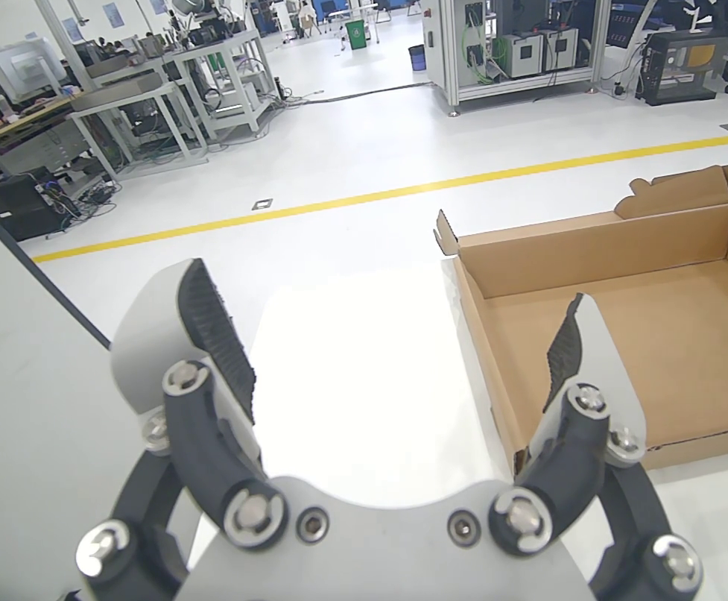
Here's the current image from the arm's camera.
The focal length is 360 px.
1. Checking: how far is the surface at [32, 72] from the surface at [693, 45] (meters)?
The segment joining the surface at [32, 72] and the surface at [693, 45] has a length of 5.14 metres.
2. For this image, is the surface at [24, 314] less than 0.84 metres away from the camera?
yes
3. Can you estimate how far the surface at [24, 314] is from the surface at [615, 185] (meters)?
The direct distance between the surface at [615, 185] and the surface at [24, 314] works out to 2.15 metres.
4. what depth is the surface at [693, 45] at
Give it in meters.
The distance between the lens and the surface at [693, 45] is 1.99 metres.
